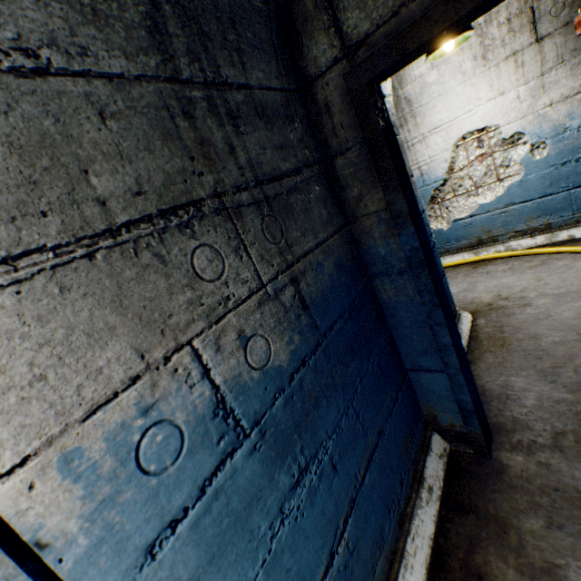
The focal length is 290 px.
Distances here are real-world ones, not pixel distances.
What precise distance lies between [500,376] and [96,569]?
260cm

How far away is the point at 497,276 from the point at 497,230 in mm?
856

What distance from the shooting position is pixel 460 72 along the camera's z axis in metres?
3.48

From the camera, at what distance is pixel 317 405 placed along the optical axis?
1122 millimetres

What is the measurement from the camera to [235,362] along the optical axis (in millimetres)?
877

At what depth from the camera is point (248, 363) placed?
912 mm

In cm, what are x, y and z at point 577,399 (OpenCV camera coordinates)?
(180, 69, 182)

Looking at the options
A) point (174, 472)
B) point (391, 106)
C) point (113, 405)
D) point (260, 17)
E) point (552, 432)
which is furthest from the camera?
point (391, 106)

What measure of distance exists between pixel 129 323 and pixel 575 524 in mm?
2048

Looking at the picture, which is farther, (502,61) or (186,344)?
(502,61)

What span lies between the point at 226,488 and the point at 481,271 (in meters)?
4.19

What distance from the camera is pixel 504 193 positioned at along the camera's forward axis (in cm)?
382

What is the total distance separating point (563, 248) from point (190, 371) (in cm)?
441

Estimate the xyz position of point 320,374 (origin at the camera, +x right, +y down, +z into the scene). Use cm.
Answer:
(12, 34, 117)

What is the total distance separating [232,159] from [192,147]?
0.15m

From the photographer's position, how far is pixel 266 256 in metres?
1.05

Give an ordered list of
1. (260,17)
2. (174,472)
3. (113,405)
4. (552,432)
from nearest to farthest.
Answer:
(113,405)
(174,472)
(260,17)
(552,432)

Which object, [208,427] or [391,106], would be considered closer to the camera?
[208,427]

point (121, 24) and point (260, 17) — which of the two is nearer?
point (121, 24)

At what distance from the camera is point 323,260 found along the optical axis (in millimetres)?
1317

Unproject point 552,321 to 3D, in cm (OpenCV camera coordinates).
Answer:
(227, 27, 251)

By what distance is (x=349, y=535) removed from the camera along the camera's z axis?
114cm

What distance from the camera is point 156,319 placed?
72 centimetres
